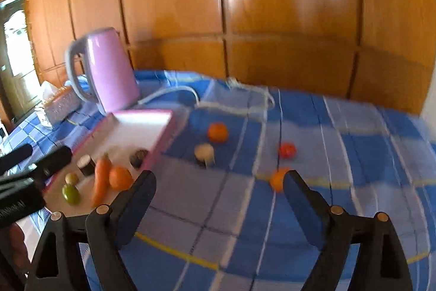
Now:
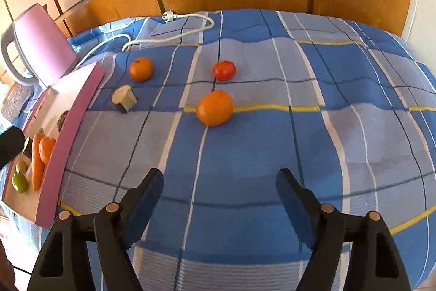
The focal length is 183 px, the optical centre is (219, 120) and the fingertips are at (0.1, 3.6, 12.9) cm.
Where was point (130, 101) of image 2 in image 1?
[211, 159]
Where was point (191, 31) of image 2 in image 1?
[257, 107]
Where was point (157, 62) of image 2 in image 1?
[230, 130]
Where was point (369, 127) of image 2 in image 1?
[381, 200]
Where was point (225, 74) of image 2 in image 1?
[287, 153]
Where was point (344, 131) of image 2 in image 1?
[364, 203]
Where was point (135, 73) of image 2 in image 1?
[214, 135]
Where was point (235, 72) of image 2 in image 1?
[294, 153]
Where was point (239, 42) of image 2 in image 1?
[296, 127]
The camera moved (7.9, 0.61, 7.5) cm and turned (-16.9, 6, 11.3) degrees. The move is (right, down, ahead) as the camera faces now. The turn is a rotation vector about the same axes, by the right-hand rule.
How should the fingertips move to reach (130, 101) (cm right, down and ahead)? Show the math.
In image 1: (211, 159)
Lens distortion: too large to triangulate
Estimated depth: about 22.7 cm
Right of the camera: about -12.0 cm
Down from the camera: about -2.5 cm
Offset = (right, down, depth) - fingertips = (-12.0, -2.5, 22.7) - (0.1, 3.6, 12.9) = (-12.1, -6.1, 9.8) cm
Would closing now pinch that exact spot? no
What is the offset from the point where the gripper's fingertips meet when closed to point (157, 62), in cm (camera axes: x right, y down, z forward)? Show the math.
In image 1: (230, 130)
Lens distortion: too large to triangulate
Estimated depth: about 28.6 cm
Right of the camera: about -10.5 cm
Down from the camera: about -9.8 cm
Offset = (right, down, depth) - fingertips = (-10.5, -9.8, 28.6) - (0.1, 3.6, 12.9) = (-10.6, -13.4, 15.7) cm
Would closing now pinch that exact spot? no
